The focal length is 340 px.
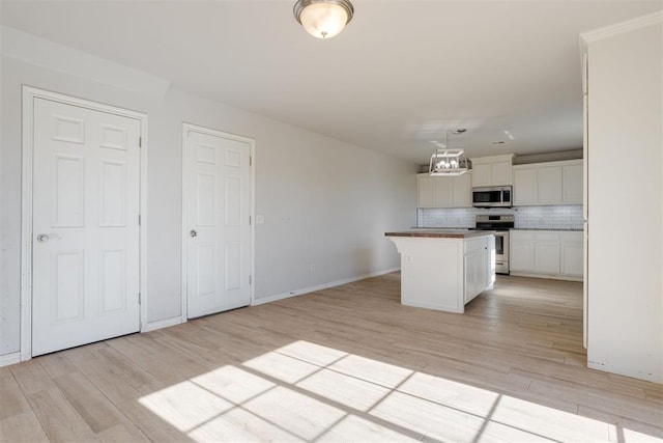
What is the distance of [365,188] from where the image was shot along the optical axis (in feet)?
21.4

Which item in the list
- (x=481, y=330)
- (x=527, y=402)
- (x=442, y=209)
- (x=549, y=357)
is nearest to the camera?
(x=527, y=402)

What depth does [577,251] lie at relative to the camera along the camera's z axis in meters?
6.08

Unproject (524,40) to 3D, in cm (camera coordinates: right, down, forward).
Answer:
(152, -142, 266)

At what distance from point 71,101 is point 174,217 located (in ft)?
4.36

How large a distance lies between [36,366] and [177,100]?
269cm

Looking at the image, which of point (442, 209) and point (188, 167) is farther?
point (442, 209)

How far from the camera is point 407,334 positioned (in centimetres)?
326

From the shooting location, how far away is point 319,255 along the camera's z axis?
5.46 m

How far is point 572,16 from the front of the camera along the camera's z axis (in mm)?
2330

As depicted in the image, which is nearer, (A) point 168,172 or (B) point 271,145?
(A) point 168,172

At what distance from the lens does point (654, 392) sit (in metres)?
2.14

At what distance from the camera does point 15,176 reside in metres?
2.60

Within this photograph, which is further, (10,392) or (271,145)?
(271,145)

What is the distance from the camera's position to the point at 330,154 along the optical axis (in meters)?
5.70

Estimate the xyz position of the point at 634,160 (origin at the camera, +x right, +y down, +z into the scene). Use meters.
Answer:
(2.11, -0.43, 2.35)

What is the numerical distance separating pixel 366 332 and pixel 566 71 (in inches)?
123

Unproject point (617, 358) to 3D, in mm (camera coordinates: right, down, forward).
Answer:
(2042, 975, 2408)

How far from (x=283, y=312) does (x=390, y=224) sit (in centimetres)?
383

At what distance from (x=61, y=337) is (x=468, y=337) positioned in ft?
11.7

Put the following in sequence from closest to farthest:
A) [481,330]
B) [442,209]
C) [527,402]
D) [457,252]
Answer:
1. [527,402]
2. [481,330]
3. [457,252]
4. [442,209]

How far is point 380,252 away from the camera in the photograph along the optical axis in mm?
6992

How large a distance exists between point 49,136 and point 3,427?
2130 millimetres
